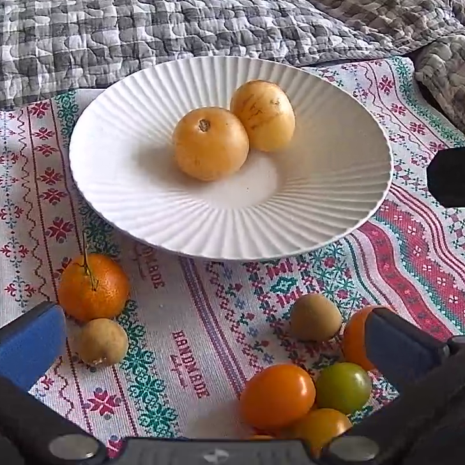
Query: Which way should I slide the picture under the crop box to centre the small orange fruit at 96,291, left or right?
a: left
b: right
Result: b
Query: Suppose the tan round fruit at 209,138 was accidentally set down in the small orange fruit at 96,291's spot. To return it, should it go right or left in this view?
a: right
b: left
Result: a
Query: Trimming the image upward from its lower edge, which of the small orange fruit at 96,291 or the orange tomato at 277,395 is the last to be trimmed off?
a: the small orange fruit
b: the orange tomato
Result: a
